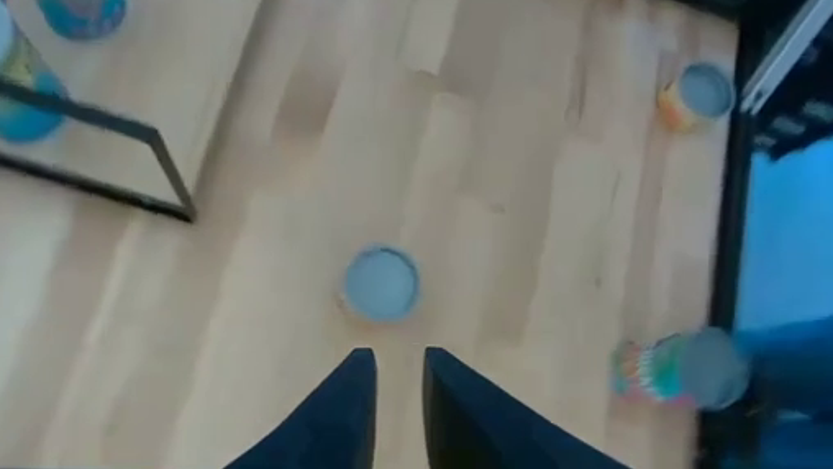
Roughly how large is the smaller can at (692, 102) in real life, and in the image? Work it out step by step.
Physical span ~ 7.5 cm
Edges: (668, 125), (723, 74)
Span in the image = sqrt((723 - 668)**2 + (125 - 74)**2) = 75 px
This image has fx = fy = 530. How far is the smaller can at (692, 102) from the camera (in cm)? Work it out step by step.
Distance from the camera = focal length * physical span / span in the image = 530 * 7.5 / 75 = 53.0 cm
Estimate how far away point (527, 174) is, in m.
0.532
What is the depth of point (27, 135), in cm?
40.8
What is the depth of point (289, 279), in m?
0.477
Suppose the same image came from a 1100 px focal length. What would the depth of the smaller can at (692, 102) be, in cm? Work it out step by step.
Distance from the camera = focal length * physical span / span in the image = 1100 * 7.5 / 75 = 110.0 cm
